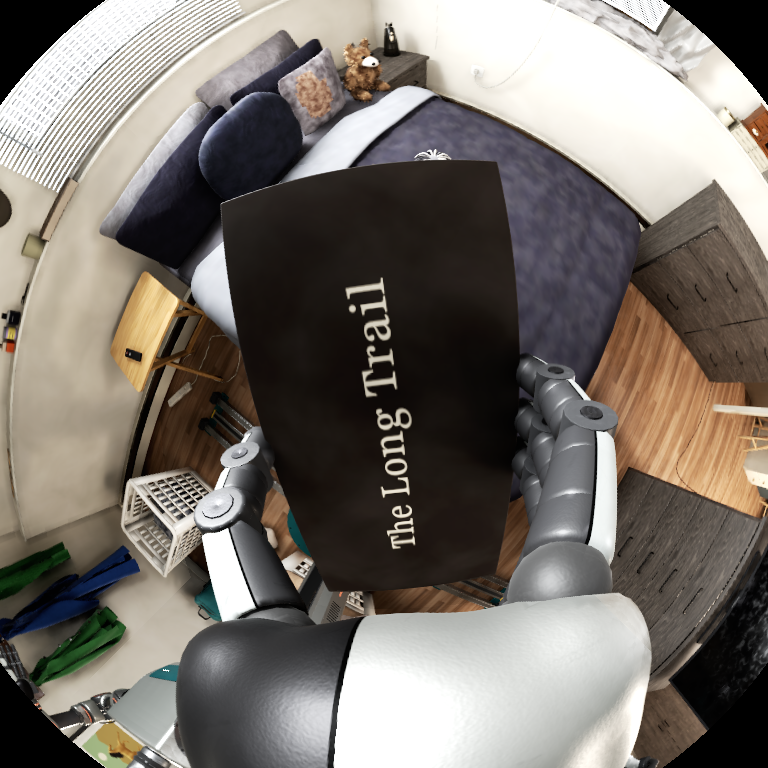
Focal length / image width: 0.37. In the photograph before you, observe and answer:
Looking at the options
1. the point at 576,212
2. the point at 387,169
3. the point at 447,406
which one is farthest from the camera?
the point at 576,212

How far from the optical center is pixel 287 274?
4.08 inches

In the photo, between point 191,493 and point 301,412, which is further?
point 191,493

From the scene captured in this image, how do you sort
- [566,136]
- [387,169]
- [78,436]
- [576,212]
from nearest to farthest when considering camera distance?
[387,169]
[576,212]
[78,436]
[566,136]

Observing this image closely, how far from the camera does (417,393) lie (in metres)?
0.12

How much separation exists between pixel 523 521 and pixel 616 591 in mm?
732

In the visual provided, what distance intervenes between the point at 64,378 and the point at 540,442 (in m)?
1.79

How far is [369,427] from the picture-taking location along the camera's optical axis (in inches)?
4.86

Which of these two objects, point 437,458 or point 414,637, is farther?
point 437,458

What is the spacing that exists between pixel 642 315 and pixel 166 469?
3.54 m

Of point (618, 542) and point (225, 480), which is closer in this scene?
point (225, 480)

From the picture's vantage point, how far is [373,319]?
10.9 centimetres

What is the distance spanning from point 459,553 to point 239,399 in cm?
167.6

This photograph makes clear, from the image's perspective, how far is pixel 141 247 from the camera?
724mm

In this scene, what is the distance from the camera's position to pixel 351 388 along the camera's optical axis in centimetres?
11.8

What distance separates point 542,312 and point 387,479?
886 millimetres

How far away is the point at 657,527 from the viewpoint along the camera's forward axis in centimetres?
85.1

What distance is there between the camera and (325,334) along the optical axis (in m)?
0.11

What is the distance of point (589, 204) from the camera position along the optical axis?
30.47 inches

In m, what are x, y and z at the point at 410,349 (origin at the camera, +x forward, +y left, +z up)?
(0.113, -0.011, 0.014)

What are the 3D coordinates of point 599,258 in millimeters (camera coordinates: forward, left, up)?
(775, -796, 464)

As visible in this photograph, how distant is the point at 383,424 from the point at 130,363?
1.39m

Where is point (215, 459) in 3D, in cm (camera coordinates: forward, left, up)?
(157.9, 108.5, -48.6)
